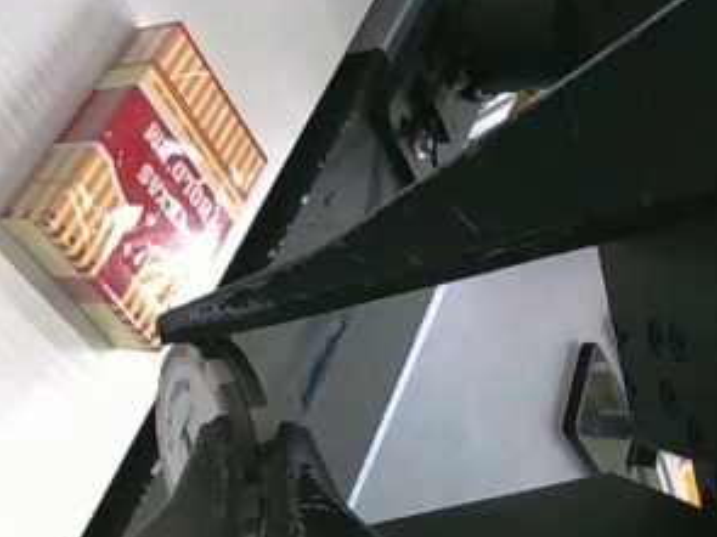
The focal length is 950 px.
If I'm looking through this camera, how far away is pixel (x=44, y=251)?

0.282 meters

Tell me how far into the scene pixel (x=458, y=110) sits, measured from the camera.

0.507 meters

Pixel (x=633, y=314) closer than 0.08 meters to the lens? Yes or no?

no

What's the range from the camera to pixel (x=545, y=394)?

0.666 meters

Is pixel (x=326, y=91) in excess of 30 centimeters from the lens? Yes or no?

yes

